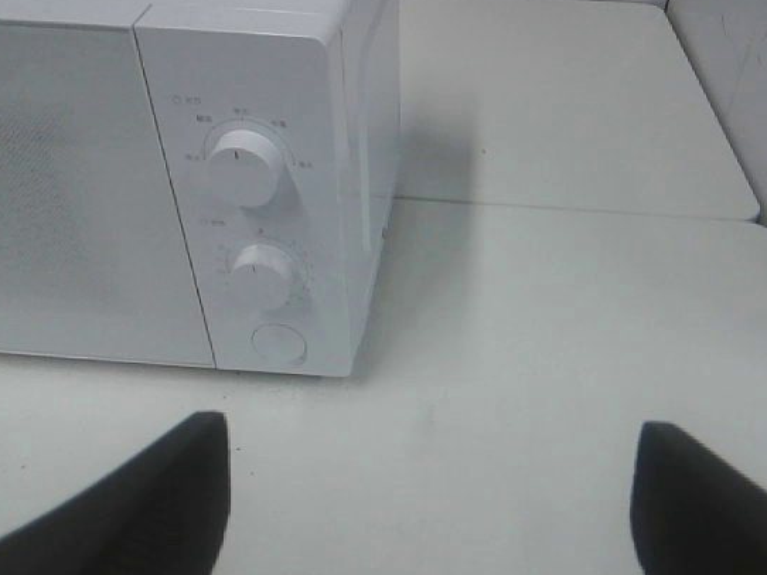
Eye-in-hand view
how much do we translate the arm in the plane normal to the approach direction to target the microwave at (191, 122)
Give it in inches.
left: 4.7 / up: 0.7
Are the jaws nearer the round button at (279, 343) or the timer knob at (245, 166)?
timer knob
